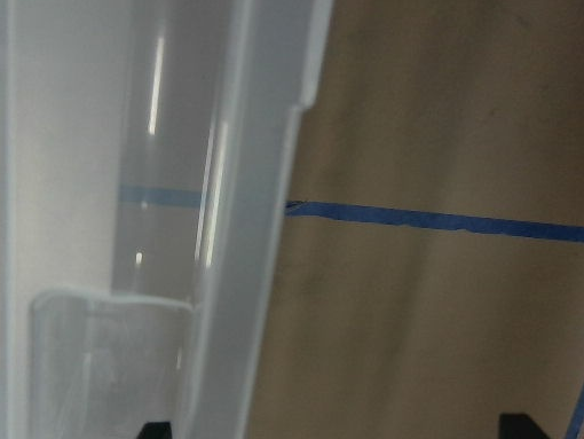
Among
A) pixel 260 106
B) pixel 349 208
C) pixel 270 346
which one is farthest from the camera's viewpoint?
pixel 270 346

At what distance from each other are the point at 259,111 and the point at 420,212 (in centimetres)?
11.1

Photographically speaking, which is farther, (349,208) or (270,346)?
(270,346)

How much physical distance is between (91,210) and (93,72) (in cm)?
7.4

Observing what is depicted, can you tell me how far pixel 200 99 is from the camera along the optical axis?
0.948 ft

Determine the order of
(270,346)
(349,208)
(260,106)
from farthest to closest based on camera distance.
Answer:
(270,346)
(349,208)
(260,106)

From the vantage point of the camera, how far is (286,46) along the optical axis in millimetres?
283

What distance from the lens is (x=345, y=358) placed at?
13.60 inches

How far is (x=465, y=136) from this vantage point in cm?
30.3

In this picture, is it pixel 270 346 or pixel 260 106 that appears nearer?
pixel 260 106

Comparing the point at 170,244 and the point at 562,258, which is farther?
the point at 562,258

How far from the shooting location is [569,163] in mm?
311

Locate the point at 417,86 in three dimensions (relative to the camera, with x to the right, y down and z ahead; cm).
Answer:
(6.8, -7.2, 29.3)

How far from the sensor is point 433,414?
36.3 centimetres

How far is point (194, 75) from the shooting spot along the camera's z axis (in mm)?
285

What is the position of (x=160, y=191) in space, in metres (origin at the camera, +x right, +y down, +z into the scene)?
(-0.074, -0.015, 0.301)

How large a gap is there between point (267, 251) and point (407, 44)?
13.9cm

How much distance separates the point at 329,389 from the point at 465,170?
0.166 meters

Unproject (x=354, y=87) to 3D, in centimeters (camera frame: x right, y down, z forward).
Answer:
(3.4, -7.1, 29.1)

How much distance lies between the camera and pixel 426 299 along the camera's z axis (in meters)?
0.335

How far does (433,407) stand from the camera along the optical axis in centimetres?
36.1

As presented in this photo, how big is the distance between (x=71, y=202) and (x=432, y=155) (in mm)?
204

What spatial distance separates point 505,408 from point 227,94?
0.280 metres
